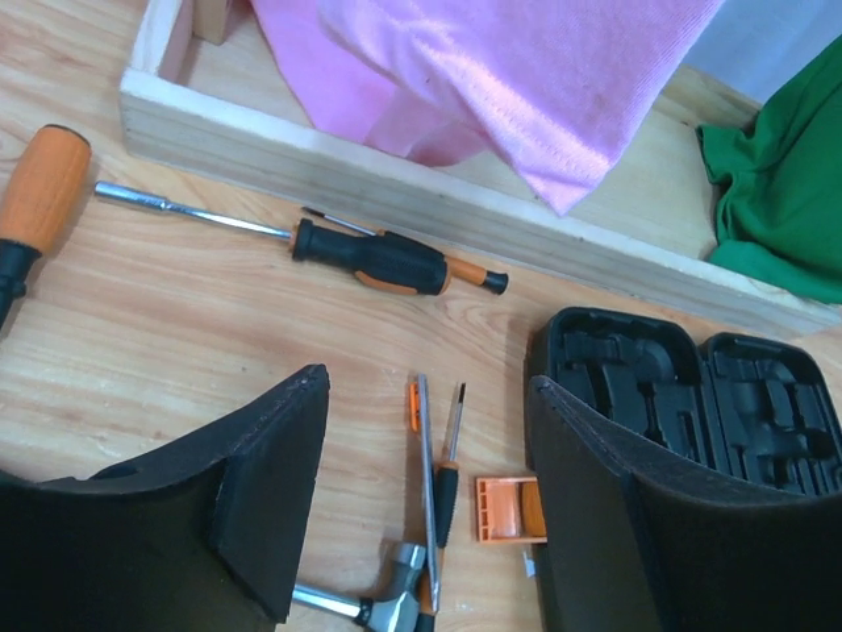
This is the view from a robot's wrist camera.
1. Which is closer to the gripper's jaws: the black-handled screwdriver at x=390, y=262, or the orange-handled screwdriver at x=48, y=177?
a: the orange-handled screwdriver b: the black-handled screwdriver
b
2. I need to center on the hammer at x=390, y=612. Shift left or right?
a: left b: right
a
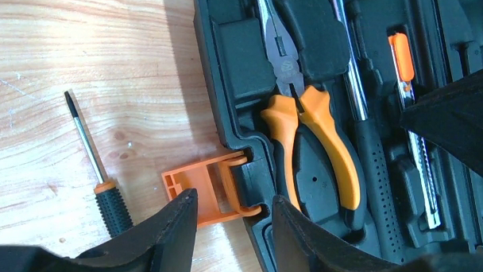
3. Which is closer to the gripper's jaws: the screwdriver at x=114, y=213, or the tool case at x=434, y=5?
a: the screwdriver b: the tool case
a
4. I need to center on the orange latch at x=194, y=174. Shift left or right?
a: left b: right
a
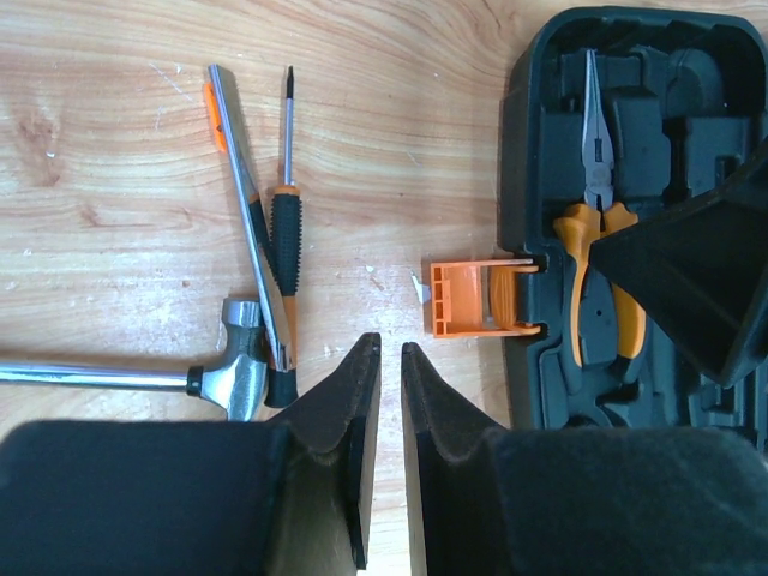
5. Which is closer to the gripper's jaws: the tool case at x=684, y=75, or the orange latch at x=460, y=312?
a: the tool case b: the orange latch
b
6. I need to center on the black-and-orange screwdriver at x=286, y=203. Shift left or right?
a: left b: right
a
